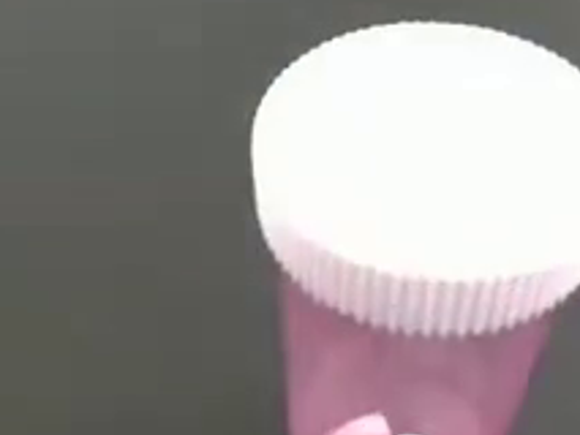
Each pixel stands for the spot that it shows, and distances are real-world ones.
Going straight from point [347, 194] to point [314, 327] covers 1.2cm.
Judging by eye, point [423, 362] is 6.6cm from the camera.
Seen from the camera, point [314, 327] lies at a depth of 6.9cm.
The depth at point [554, 237] is 6.0cm.
